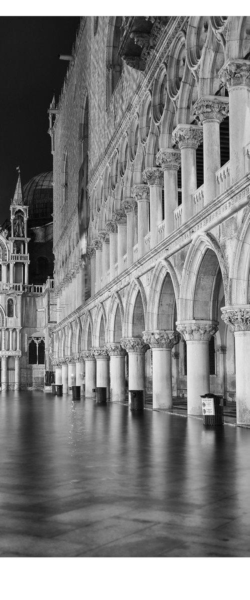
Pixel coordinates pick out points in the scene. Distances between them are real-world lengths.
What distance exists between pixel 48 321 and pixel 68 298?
1231 centimetres

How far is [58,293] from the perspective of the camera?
5428 centimetres

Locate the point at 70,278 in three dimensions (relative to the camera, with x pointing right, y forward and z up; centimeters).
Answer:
(-404, 4700, 157)

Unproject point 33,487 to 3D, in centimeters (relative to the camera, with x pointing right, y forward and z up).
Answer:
(-106, 732, -215)

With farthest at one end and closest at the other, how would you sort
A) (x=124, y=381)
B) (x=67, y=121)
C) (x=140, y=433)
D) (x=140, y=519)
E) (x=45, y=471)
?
(x=67, y=121), (x=124, y=381), (x=140, y=433), (x=45, y=471), (x=140, y=519)

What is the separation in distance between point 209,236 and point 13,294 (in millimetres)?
48156

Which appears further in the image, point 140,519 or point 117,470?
point 117,470

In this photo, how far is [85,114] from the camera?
138 feet

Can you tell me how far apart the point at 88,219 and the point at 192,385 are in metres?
20.4

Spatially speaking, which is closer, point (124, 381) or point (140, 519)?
point (140, 519)

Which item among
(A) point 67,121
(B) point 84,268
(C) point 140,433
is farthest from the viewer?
(A) point 67,121

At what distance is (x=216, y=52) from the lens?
643 inches

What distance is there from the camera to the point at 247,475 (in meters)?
7.93

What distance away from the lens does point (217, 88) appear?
54.6 ft

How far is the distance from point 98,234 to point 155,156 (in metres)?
10.6

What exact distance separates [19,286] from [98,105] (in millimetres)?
30919

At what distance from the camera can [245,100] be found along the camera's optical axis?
14711 mm

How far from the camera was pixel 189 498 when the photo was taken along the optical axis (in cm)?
661

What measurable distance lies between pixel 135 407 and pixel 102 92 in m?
18.8

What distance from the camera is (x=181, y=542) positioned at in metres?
4.90

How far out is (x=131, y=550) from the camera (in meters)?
4.66

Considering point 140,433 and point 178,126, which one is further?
point 178,126

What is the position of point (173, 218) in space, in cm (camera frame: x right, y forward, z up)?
(156, 2041, 262)
